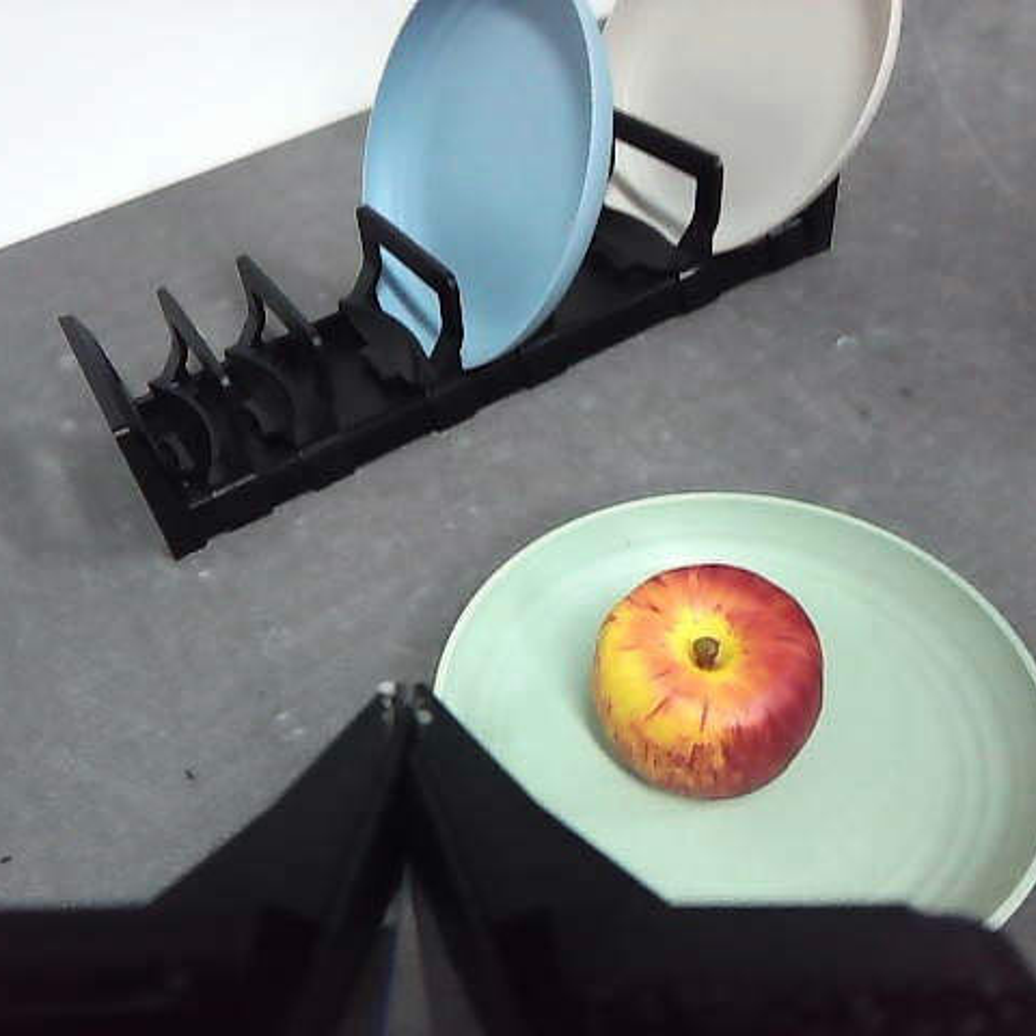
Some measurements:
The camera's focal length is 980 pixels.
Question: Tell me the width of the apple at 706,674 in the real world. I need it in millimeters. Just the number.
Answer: 72

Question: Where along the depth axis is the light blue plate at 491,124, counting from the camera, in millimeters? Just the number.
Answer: 502

